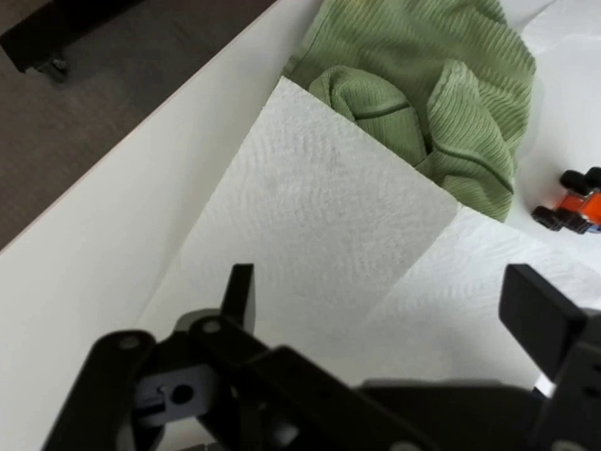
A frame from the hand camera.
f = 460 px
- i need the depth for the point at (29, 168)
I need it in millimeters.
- In this image, the depth of the point at (29, 168) is roughly 1181 millimeters.
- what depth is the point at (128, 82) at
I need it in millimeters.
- The point at (128, 82) sits 1163 millimeters from the camera.
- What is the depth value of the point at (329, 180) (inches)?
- The point at (329, 180) sits 13.1 inches from the camera.
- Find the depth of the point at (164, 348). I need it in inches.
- Relative to the camera, the point at (164, 348) sits at a depth of 4.5 inches.
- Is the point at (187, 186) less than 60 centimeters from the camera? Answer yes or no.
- Yes
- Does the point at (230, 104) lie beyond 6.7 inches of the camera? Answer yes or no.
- Yes
